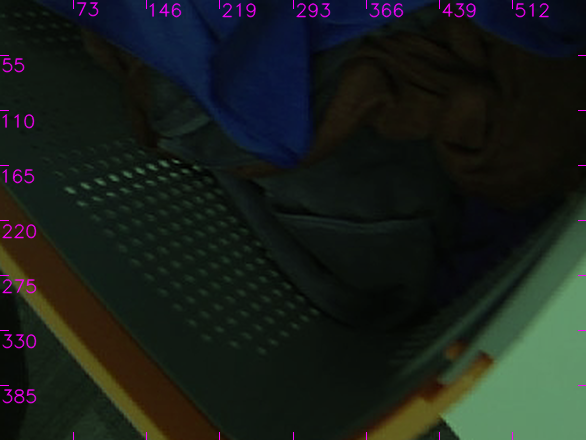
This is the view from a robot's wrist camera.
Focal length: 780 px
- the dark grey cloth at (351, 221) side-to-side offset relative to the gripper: right 1.4 centimeters
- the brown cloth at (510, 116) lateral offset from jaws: right 8.9 centimeters
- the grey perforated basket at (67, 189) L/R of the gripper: left
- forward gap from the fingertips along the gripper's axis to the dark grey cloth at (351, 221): 25.8 centimeters
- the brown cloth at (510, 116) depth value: 37.7 centimeters
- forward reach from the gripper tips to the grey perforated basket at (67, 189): 26.3 centimeters
